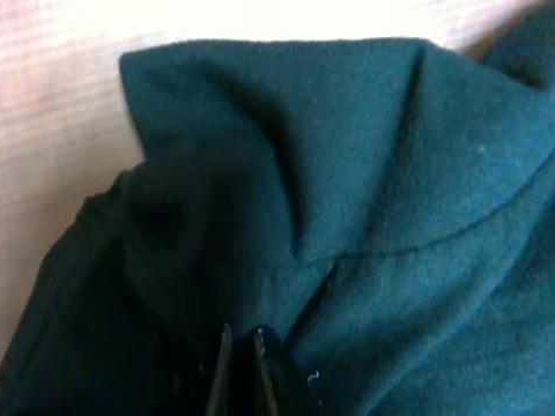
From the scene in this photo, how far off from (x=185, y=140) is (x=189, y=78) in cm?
1.7

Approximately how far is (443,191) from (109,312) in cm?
9.5

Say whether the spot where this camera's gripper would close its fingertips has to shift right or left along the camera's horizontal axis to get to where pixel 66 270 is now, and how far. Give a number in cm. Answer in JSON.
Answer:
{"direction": "left", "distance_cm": 4.5}

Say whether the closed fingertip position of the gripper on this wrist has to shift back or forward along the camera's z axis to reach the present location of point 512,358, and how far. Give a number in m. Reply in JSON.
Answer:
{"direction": "forward", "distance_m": 0.020}

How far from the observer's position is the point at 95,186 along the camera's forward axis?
0.096 metres

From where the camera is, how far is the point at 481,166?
0.108 metres

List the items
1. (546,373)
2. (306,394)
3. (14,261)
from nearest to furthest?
1. (306,394)
2. (14,261)
3. (546,373)

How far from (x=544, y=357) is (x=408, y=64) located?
3.68 inches

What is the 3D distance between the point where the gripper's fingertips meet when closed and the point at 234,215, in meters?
0.033

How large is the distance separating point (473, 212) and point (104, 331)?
0.348 ft

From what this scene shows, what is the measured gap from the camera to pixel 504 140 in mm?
109

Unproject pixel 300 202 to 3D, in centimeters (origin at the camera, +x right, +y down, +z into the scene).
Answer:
(0.6, -0.1, 10.2)

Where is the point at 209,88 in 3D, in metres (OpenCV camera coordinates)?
(-0.018, -0.032, 0.099)

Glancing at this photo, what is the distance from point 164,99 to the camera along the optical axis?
9.8 cm

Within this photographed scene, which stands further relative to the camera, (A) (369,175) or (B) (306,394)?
(A) (369,175)

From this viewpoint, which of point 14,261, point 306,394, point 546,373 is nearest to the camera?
point 306,394

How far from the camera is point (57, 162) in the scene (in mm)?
94

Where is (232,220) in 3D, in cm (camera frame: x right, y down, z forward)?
(-1.2, 0.3, 10.0)

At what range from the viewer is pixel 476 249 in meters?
0.111

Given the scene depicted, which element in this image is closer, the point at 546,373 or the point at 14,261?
the point at 14,261

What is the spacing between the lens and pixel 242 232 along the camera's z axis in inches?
3.92

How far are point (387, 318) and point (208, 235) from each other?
0.182 feet

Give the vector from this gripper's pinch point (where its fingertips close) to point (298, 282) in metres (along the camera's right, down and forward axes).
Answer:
(0.016, -0.014, 0.009)

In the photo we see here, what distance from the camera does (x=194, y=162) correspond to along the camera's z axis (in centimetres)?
9.9

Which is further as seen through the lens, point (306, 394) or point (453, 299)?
point (453, 299)

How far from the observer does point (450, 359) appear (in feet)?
0.373

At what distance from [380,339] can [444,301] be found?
0.021m
